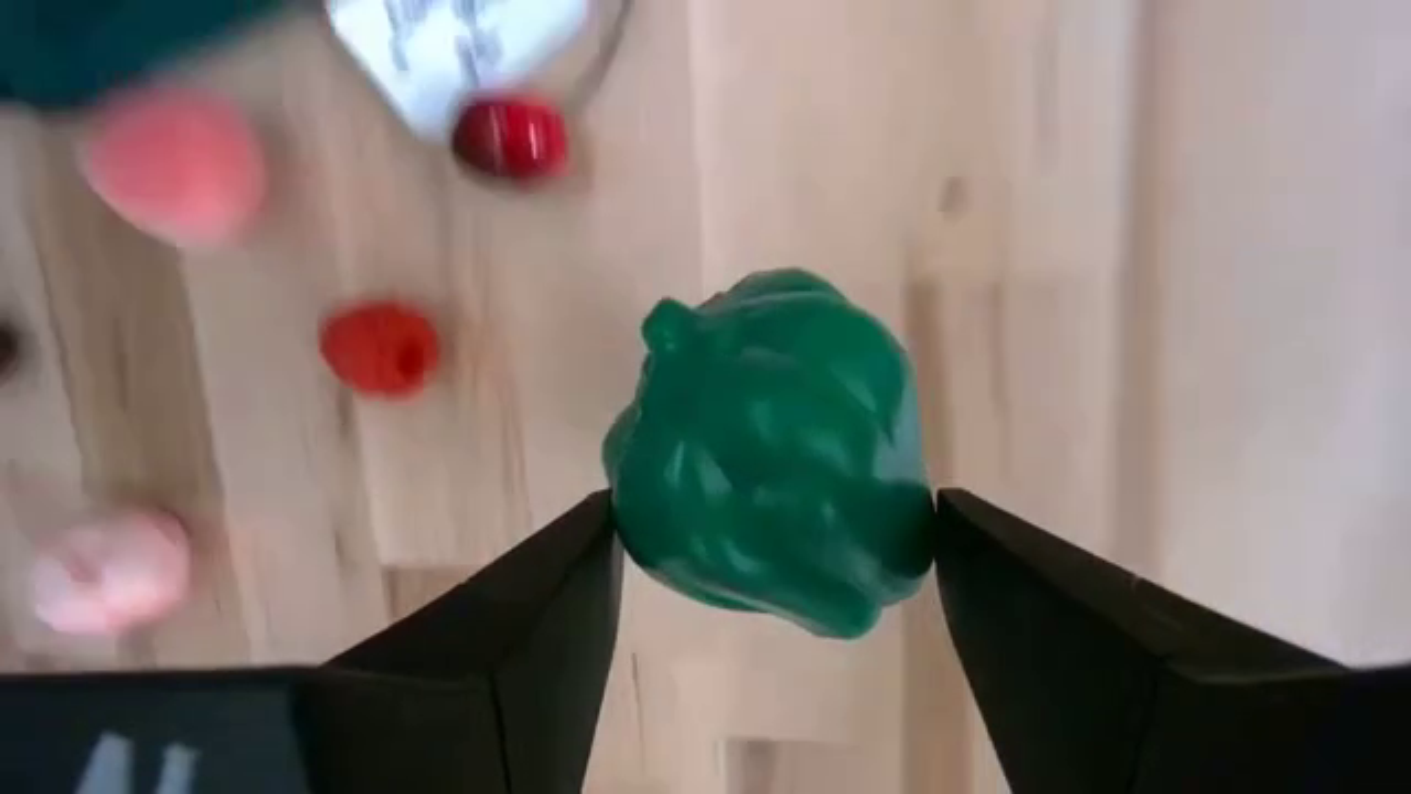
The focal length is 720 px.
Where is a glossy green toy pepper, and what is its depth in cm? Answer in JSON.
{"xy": [761, 448], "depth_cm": 8.8}
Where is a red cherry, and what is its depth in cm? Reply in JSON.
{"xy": [512, 131], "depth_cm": 14.5}
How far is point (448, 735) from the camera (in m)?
0.052
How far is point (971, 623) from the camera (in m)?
0.090
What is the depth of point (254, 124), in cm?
17.1
